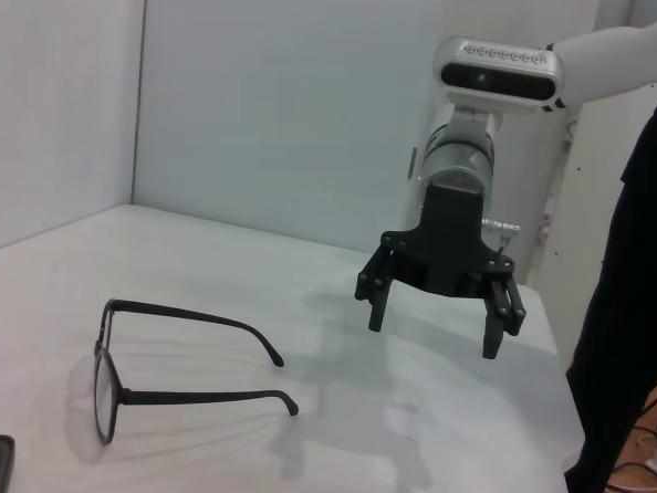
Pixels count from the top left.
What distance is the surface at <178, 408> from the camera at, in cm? 47.7 cm
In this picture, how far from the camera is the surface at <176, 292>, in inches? 26.9 in
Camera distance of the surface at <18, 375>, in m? 0.487 m
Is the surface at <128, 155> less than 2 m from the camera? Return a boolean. true
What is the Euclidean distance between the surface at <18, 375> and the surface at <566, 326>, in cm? 186.5 cm
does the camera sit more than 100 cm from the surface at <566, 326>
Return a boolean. true
